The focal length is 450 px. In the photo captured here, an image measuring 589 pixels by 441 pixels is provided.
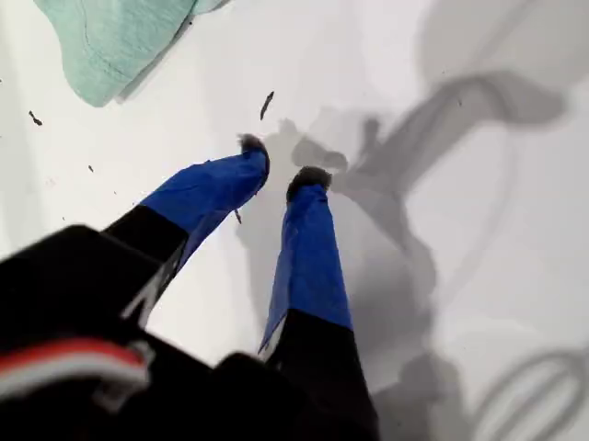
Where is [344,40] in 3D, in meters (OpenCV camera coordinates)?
(0.019, -0.064, 0.160)

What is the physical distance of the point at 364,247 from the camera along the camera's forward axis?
0.570 feet

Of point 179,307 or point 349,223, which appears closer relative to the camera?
point 349,223

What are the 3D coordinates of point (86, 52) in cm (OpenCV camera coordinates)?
(-9.9, -8.1, 21.9)

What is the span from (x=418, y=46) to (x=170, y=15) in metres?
0.110

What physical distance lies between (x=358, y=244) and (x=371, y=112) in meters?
0.050

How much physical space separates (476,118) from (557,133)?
2.3cm

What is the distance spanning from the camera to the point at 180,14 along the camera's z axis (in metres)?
0.195

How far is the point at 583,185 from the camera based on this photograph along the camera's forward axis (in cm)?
13.1

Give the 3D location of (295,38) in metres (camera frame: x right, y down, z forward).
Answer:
(0.002, -0.069, 0.171)

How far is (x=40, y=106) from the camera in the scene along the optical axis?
0.282 meters

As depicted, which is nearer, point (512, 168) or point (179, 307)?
point (512, 168)

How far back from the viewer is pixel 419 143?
15.3cm

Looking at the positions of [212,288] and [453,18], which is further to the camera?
[212,288]

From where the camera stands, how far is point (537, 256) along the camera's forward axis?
142mm

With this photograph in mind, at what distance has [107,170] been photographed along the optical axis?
25.5cm

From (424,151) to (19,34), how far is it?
0.856 feet

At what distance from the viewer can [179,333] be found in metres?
0.254

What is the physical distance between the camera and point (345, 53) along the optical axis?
0.161m

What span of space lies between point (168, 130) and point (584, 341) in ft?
0.614

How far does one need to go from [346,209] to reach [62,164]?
19.9 centimetres
